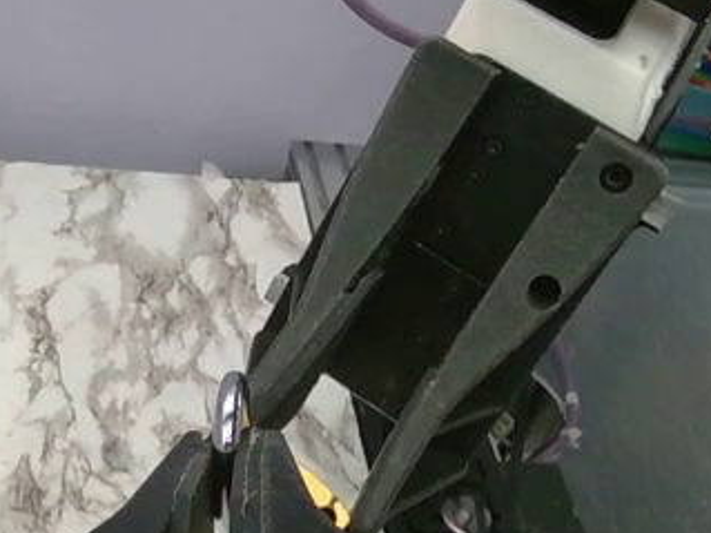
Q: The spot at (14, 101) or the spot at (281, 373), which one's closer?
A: spot at (281, 373)
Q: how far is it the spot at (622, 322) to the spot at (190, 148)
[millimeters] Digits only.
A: 391
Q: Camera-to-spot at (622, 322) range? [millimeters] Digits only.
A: 720
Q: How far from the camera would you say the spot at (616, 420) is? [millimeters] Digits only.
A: 628
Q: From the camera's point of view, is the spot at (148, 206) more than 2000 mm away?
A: Nope
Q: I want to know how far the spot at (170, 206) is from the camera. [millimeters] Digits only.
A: 693
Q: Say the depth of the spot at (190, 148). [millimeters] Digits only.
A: 769
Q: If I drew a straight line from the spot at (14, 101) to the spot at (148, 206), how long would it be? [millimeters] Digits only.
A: 146
